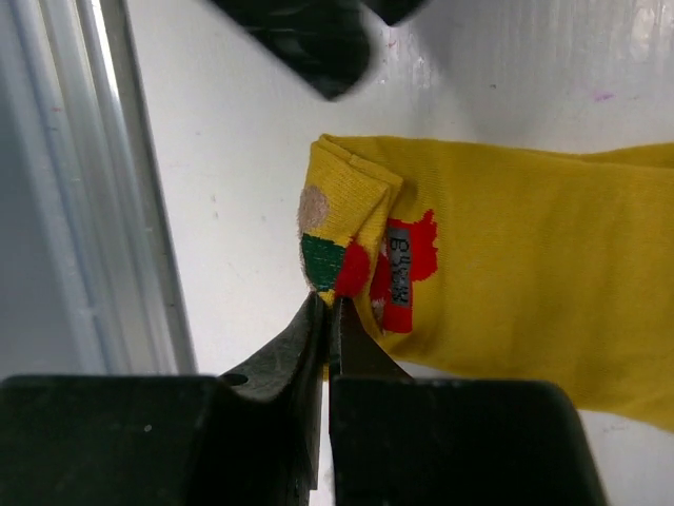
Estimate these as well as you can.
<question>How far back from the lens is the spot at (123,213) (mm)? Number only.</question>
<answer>220</answer>
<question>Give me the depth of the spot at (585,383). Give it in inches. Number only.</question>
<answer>5.2</answer>
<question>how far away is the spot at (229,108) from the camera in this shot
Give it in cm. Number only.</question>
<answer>17.2</answer>
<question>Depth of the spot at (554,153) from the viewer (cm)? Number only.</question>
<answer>12.3</answer>
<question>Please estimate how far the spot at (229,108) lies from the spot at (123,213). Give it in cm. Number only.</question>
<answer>9.3</answer>
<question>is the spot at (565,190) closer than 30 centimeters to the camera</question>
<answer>yes</answer>
